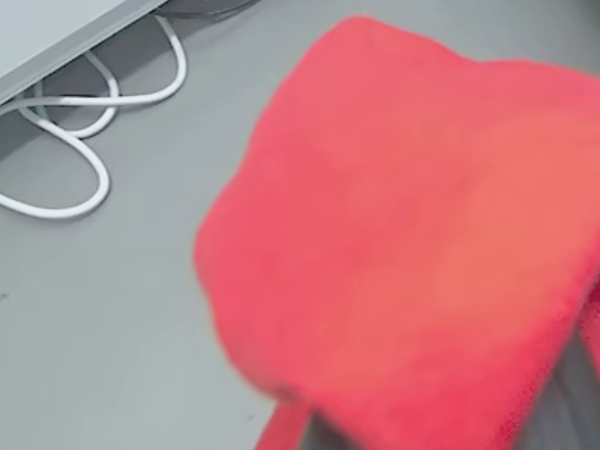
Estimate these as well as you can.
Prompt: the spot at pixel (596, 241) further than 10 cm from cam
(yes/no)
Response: No

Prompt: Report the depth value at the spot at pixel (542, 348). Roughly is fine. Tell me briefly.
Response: Approximately 7 cm.

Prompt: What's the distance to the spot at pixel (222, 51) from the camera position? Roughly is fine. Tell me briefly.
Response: Close to 68 cm.

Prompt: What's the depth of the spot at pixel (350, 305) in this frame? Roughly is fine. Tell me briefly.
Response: Depth: 8 cm.

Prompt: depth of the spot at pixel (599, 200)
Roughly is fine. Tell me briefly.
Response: 8 cm, roughly.

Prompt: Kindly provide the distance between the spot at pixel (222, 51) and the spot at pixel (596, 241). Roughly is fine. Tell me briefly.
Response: About 63 cm, straight-line.

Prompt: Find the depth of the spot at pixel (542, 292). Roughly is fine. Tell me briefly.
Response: Maybe 7 cm.

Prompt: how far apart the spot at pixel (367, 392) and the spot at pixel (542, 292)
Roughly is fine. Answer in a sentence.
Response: It comes to 2 cm.

